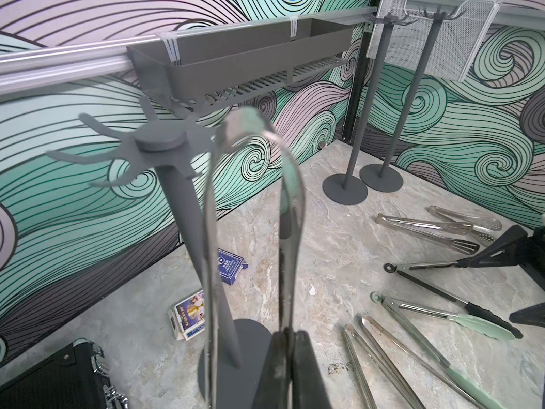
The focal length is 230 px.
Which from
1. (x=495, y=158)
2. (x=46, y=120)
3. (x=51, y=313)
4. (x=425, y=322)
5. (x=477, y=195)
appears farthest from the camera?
(x=477, y=195)

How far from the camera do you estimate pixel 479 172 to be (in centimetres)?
68.6

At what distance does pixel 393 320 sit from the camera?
1.478 ft

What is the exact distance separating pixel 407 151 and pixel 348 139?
239 millimetres

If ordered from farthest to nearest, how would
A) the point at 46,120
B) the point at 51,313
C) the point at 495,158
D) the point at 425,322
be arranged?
the point at 495,158 > the point at 51,313 > the point at 425,322 > the point at 46,120

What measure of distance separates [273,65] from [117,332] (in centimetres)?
54.1

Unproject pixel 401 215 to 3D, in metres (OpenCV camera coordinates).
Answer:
(0.374, 0.030, 0.638)

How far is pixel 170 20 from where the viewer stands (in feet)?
1.263

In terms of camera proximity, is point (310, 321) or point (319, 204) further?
point (319, 204)

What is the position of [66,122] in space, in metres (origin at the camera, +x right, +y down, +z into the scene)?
(-0.306, -0.115, 0.365)

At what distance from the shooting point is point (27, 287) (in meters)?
0.429

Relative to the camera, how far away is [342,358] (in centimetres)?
41.3

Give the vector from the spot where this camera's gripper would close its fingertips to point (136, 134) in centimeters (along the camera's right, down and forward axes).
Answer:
(-8.0, -8.7, 3.6)

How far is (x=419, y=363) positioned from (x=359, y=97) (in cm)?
80.2

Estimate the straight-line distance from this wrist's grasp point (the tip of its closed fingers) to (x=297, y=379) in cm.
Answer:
2.7

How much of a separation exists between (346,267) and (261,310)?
21.9cm

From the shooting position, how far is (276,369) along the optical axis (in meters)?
0.071

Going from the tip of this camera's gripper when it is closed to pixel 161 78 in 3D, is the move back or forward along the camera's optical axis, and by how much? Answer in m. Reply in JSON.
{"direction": "forward", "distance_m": 0.206}

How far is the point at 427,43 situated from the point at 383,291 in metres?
0.535

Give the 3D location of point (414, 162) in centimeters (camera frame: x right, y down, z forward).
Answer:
(52.8, -14.5, 81.8)

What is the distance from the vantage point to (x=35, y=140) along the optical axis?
0.353 metres

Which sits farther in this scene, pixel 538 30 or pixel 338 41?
pixel 538 30

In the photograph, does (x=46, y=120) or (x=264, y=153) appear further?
(x=264, y=153)

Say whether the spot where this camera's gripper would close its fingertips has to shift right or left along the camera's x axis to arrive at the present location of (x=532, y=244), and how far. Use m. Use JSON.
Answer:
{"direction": "right", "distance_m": 0.362}

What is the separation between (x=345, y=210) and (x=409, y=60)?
0.421 m

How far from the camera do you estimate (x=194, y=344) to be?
1.448 feet

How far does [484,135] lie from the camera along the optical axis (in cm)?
63.8
